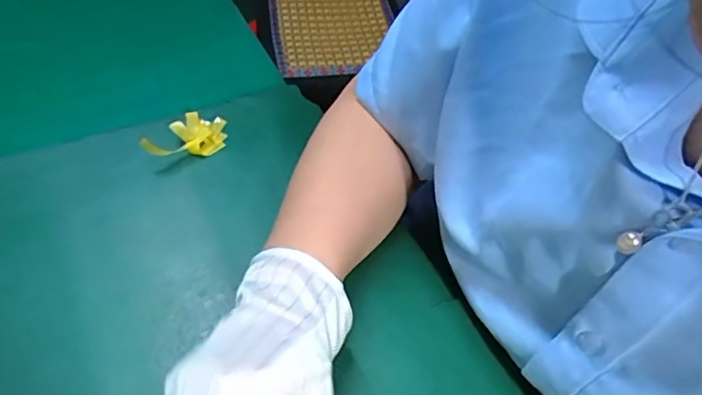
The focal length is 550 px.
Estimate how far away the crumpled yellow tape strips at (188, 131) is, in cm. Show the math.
Edge pixels: (140, 140), (226, 139)
Real size ~ 7.2 cm
Size in pixels = sqrt((226 - 140)**2 + (140 - 139)**2) = 86 px
Depth = focal length * real size / size in pixels = 550 * 7.2 / 86 = 46.0 cm
